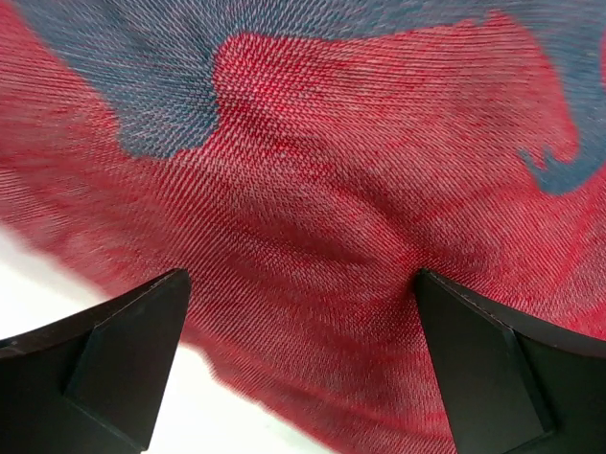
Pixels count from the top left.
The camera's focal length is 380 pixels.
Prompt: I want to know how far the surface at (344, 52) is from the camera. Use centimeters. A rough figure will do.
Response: roughly 13 cm

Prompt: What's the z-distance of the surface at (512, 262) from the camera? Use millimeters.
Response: roughly 148 mm

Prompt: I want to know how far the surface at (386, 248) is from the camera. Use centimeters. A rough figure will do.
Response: roughly 14 cm

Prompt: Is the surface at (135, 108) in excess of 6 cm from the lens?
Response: yes

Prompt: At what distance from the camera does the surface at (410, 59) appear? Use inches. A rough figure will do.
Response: roughly 5 in

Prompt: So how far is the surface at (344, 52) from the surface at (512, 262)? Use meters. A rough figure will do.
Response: roughly 0.10 m

